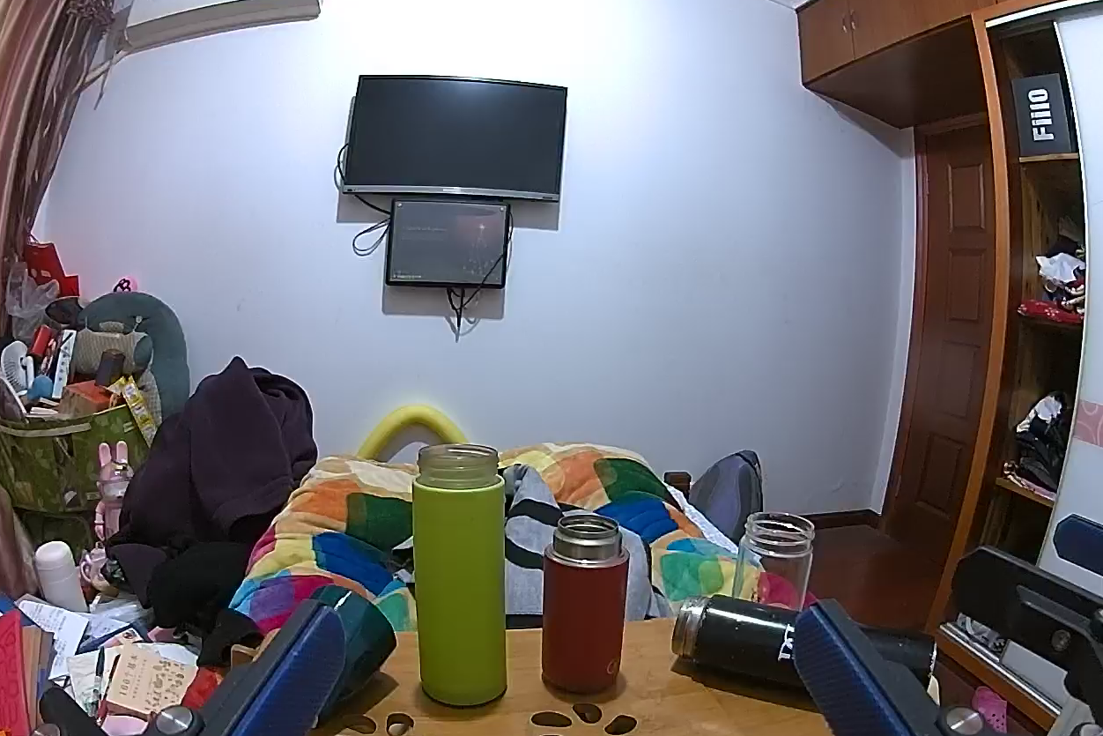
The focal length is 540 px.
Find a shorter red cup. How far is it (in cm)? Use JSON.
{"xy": [584, 606], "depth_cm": 36.4}
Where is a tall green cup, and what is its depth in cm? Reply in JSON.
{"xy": [461, 578], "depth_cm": 33.9}
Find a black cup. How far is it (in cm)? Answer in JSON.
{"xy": [747, 642], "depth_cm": 37.6}
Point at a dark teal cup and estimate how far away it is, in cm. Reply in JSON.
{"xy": [359, 649], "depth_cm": 32.8}
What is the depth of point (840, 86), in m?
1.775
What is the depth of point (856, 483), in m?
2.432
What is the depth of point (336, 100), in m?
1.484
